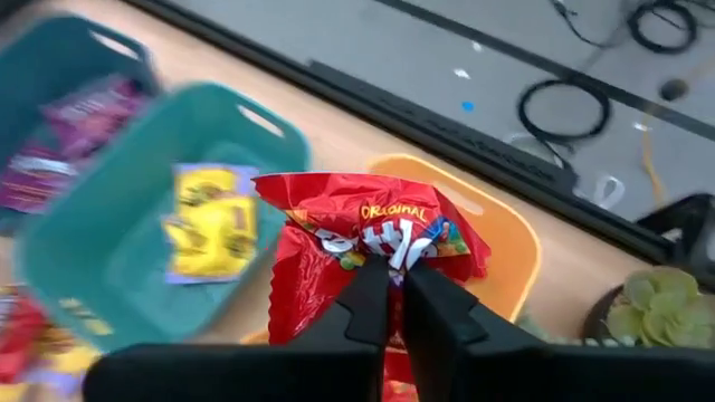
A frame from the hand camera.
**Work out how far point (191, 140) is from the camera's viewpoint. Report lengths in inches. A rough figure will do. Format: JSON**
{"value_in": 13}

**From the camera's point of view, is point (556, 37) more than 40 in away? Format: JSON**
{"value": true}

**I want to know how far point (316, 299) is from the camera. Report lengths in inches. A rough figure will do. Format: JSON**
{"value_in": 4}

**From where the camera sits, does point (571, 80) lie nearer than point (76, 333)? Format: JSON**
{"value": false}

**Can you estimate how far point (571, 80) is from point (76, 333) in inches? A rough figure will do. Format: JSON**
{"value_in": 54}

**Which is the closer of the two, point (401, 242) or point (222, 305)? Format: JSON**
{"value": "point (401, 242)"}

